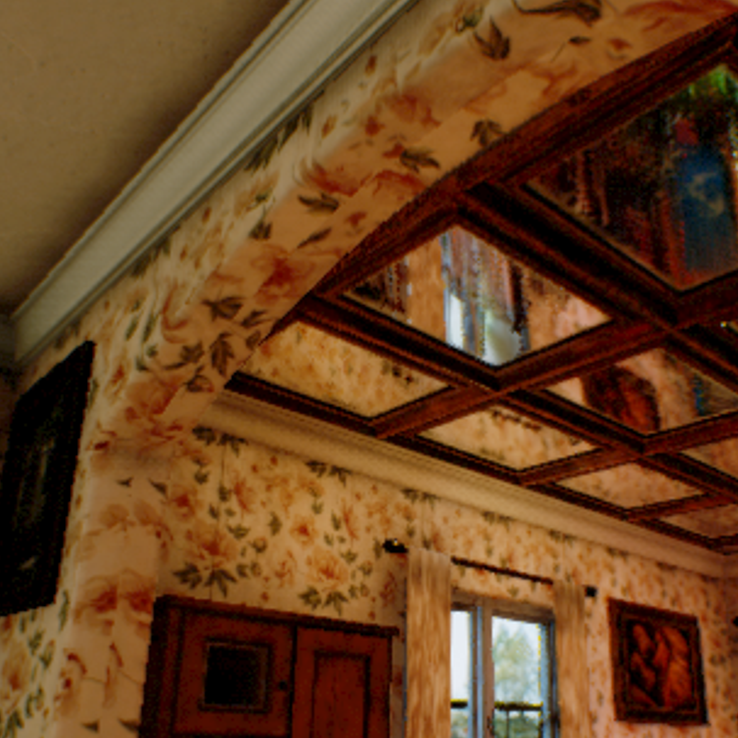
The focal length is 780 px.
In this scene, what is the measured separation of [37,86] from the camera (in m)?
2.48

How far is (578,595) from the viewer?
19.7 ft

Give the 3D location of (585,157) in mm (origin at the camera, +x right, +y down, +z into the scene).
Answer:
(705, -671, 2666)

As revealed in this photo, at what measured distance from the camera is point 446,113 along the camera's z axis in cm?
192

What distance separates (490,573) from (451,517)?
0.54 metres

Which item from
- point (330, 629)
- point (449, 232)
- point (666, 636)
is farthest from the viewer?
point (666, 636)

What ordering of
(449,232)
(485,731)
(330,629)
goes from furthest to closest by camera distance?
(485,731)
(330,629)
(449,232)

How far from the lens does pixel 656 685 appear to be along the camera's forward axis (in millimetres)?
6530

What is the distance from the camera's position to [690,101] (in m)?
2.44

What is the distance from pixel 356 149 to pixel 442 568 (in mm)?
3645

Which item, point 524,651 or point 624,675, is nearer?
point 624,675

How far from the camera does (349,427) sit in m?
4.79

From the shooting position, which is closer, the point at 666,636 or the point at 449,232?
the point at 449,232

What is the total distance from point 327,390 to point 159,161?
1.97 metres

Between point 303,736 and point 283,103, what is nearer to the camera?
point 283,103

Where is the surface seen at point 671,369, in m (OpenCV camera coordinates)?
(1.54, 0.02, 4.04)

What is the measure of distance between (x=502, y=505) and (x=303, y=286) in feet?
12.6

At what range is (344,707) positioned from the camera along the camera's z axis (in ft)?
11.8

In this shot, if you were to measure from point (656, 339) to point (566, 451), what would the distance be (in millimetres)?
1616

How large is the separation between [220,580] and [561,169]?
8.94 ft

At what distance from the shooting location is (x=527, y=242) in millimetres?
3005

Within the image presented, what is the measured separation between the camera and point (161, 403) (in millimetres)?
2706

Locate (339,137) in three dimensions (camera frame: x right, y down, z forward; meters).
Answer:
(-0.07, -0.56, 2.01)
